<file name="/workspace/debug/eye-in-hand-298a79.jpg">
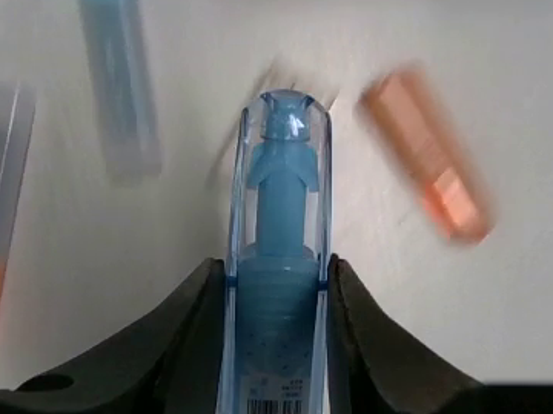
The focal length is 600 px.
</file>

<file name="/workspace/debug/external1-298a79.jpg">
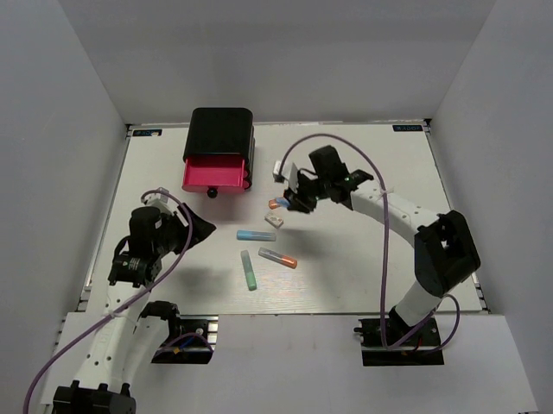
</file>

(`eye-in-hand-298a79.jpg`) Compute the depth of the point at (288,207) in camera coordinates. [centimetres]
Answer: 14
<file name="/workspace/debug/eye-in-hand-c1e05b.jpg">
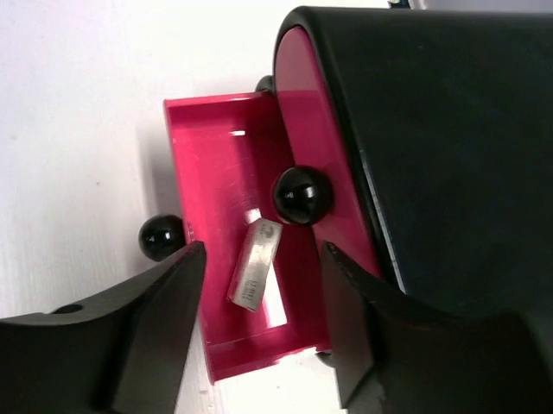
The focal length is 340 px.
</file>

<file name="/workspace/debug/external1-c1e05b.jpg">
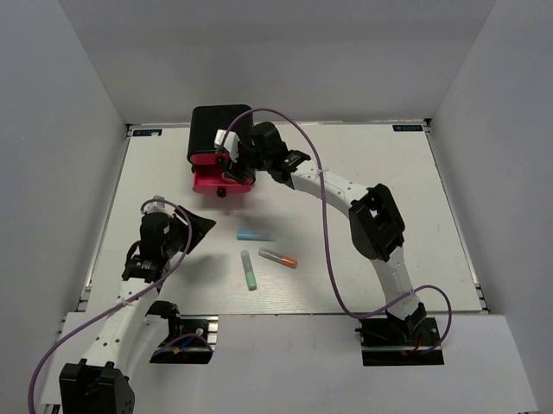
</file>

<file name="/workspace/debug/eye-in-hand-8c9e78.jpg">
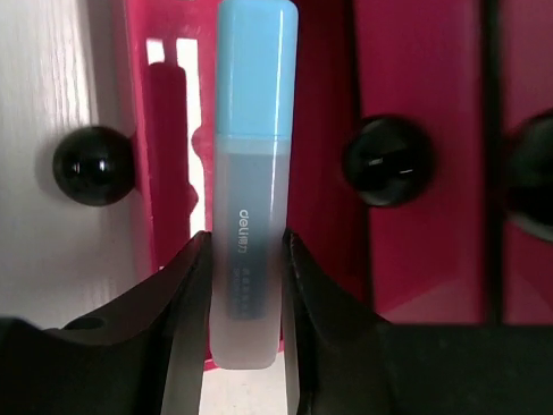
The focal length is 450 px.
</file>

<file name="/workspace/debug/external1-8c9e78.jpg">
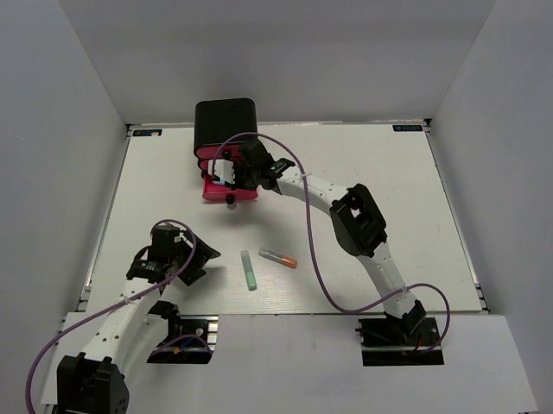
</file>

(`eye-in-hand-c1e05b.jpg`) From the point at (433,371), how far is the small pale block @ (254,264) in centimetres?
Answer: 15
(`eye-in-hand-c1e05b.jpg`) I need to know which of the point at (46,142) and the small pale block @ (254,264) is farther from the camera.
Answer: point at (46,142)
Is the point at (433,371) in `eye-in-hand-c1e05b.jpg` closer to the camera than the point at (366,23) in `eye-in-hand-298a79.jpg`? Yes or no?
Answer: yes
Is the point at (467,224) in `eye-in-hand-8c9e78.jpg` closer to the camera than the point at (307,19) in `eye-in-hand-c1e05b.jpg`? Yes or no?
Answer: yes
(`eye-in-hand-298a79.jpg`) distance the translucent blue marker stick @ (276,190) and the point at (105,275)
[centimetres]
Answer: 14
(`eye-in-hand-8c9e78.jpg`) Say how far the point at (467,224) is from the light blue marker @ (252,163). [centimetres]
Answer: 6
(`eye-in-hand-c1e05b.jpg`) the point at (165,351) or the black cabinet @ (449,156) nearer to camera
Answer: point at (165,351)
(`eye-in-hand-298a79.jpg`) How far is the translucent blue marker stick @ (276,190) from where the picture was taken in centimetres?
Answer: 14
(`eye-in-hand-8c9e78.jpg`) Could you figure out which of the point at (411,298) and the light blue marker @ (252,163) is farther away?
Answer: point at (411,298)
